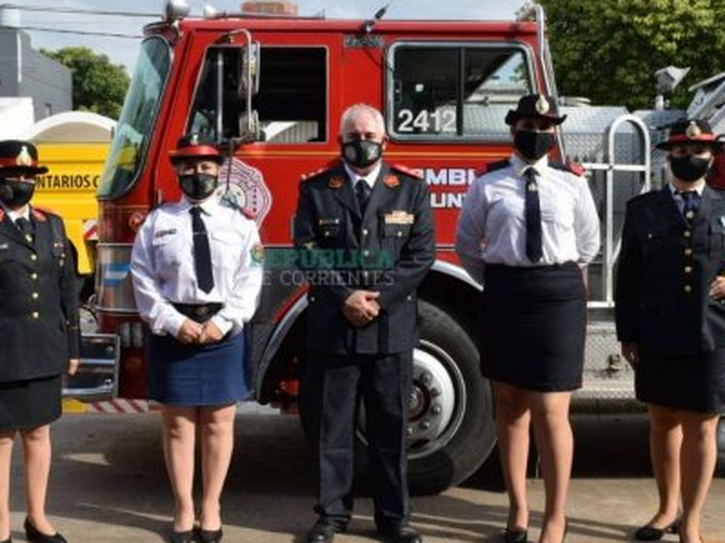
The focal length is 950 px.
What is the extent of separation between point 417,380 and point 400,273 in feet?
2.77

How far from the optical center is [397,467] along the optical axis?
14.3ft

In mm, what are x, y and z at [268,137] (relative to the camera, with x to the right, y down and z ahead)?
(-489, -695, 4896)

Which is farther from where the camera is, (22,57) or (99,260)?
(22,57)

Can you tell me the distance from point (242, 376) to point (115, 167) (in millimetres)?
1457

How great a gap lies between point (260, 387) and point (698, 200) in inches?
90.3

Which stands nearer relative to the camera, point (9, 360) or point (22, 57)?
point (9, 360)

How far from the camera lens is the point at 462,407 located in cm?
491

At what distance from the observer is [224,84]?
4798mm

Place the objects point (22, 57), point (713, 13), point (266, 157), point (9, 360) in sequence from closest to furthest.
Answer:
point (9, 360)
point (266, 157)
point (713, 13)
point (22, 57)

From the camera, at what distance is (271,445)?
251 inches

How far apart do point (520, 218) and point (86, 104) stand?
5260 centimetres

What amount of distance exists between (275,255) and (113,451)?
7.18ft

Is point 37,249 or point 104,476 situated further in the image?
point 104,476

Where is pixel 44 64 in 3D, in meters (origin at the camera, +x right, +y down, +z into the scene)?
(-14.93, -9.72, 43.97)

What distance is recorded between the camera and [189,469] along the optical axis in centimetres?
434

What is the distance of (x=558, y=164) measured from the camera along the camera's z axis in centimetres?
471

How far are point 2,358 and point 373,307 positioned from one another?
164 centimetres

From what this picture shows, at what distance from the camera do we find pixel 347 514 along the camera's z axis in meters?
4.43

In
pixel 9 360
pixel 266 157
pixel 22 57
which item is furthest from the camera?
pixel 22 57

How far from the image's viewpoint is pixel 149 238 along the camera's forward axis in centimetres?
422

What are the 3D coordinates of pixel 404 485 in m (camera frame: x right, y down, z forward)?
(0.19, 0.98, 4.36)

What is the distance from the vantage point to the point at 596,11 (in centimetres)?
1858
